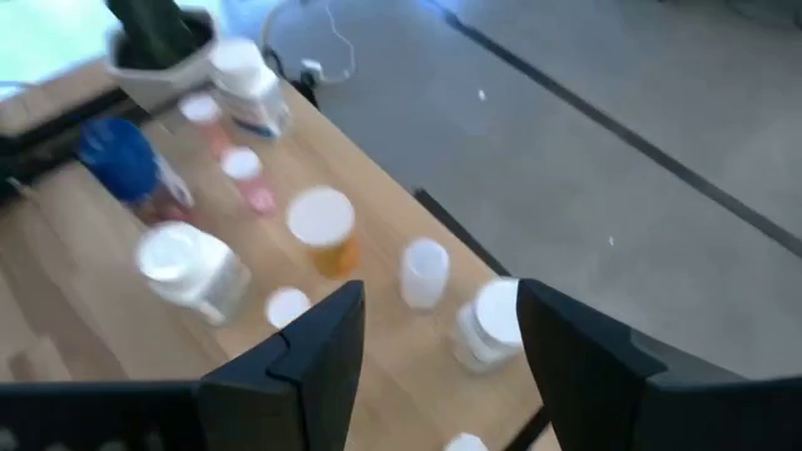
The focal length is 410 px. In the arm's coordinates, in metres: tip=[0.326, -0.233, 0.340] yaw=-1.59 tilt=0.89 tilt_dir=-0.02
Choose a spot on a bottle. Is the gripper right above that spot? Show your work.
Bottle: pixel (246, 80)
Spot straight below the gripper: (423, 400)
Gap right in the image ≈ -0.146 m
Gap up in the image ≈ 0.234 m
Image right, in the arm's axes = (cos(yaw), sin(yaw)) = (cos(-1.59), sin(-1.59)) = (-0.019, -1.000)
Image up, in the arm's axes = (-sin(yaw), cos(yaw)) = (1.000, -0.019)
Move = gap right · image right + gap up · image up = -0.146 · (-0.019, -1.000) + 0.234 · (1.000, -0.019) = (0.237, 0.142) m
Target = tip + move = (0.326, -0.233) + (0.237, 0.142) = (0.563, -0.091) m
Length of the move = √(0.237² + 0.142²) = 0.276 m
Lined up (within 0.02 m)? 0.276 ≥ 0.02, so no
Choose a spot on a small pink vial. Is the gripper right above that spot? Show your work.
Small pink vial: pixel (241, 163)
Spot straight below the gripper: (423, 400)
Gap right in the image ≈ -0.136 m
Gap up in the image ≈ 0.155 m
Image right, in the arm's axes = (cos(yaw), sin(yaw)) = (cos(-1.59), sin(-1.59)) = (-0.019, -1.000)
Image up, in the arm's axes = (-sin(yaw), cos(yaw)) = (1.000, -0.019)
Move = gap right · image right + gap up · image up = -0.136 · (-0.019, -1.000) + 0.155 · (1.000, -0.019) = (0.158, 0.133) m
Target = tip + move = (0.326, -0.233) + (0.158, 0.133) = (0.484, -0.100) m
Length of the move = √(0.158² + 0.133²) = 0.207 m
Lined up (within 0.02 m)? 0.207 ≥ 0.02, so no
